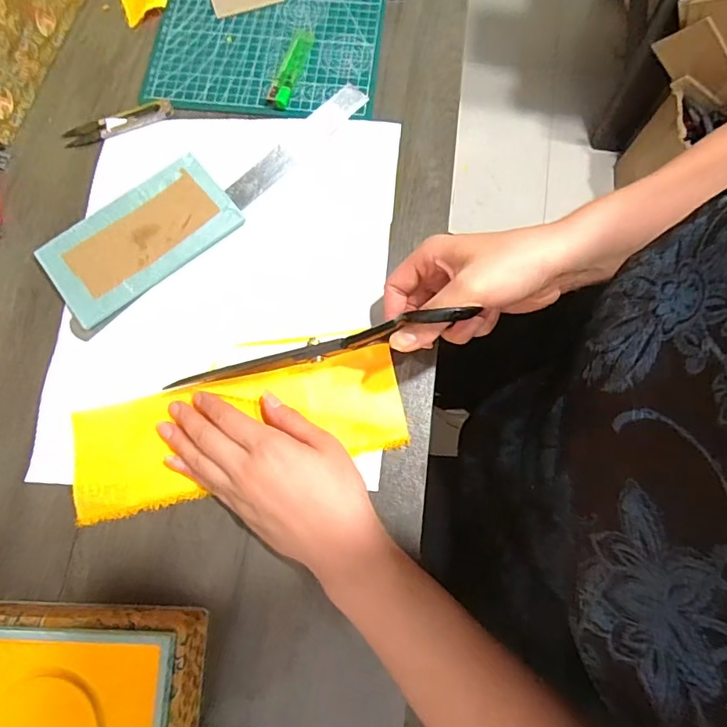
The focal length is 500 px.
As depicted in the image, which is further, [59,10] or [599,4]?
[599,4]

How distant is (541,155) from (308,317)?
1.130 meters

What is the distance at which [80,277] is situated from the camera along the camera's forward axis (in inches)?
16.15

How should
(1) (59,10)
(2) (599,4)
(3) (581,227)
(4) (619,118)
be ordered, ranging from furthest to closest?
(2) (599,4) > (4) (619,118) > (1) (59,10) > (3) (581,227)

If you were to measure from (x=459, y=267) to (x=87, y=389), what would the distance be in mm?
300

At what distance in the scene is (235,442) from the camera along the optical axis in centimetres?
34.0

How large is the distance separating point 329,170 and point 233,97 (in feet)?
0.405

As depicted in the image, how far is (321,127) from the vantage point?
0.453 meters

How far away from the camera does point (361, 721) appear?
0.335m

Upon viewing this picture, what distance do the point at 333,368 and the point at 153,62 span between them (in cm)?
35.2

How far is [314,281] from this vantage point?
417mm

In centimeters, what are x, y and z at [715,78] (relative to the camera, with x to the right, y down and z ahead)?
(68.0, -55.0, 96.6)

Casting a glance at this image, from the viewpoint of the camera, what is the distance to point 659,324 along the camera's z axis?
0.812 ft

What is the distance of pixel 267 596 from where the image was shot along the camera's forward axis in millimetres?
354

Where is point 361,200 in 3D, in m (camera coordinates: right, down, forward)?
(-0.002, -0.140, 0.430)

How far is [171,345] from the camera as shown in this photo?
399 millimetres

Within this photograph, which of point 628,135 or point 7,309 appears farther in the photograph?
point 628,135

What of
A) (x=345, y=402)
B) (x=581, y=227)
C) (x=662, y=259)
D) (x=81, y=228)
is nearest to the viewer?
(x=662, y=259)

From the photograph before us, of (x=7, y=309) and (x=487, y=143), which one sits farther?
(x=487, y=143)

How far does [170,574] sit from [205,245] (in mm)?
256

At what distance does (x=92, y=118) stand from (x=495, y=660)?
55.3 centimetres

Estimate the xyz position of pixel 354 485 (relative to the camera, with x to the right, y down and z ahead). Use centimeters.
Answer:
(-0.6, 8.2, 33.4)

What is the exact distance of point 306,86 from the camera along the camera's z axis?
0.464 m
